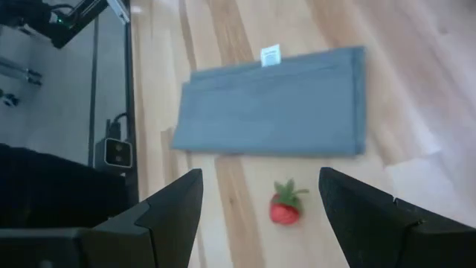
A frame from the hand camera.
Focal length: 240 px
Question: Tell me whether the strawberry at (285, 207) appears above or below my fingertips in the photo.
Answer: Below.

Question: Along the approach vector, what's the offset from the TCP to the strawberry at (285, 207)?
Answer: 8.9 centimeters.

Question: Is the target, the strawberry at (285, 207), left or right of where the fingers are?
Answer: Right.

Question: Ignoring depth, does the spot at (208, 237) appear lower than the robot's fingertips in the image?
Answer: Yes.

